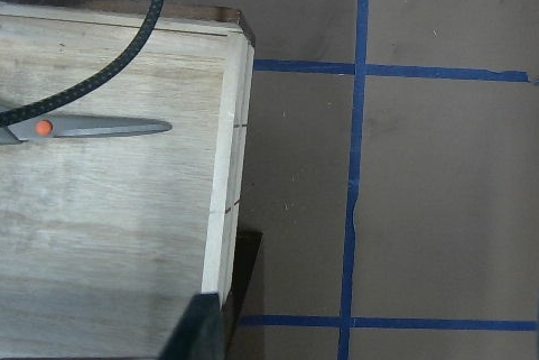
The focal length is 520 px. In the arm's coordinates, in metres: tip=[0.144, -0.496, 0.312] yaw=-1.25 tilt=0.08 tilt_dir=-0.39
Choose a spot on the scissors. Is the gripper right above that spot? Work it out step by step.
Scissors: at (47, 126)
Spot straight below the gripper: (336, 159)
Error right in the picture ≈ -0.196 m
Error up in the picture ≈ 0.044 m
Picture right, in the arm's axes = (cos(yaw), sin(yaw)) = (cos(-1.25), sin(-1.25)) = (0.315, -0.949)
Picture up, in the arm's axes = (-sin(yaw), cos(yaw)) = (0.949, 0.315)
Move = error right * picture right + error up * picture up = -0.196 * (0.315, -0.949) + 0.044 * (0.949, 0.315) = (-0.020, 0.200) m
Target = tip + move = (0.144, -0.496) + (-0.020, 0.200) = (0.124, -0.296) m
Length of the move = sqrt((-0.020)^2 + 0.200^2) = 0.201 m
Lined up (within 0.02 m)? 0.201 >= 0.02, so no
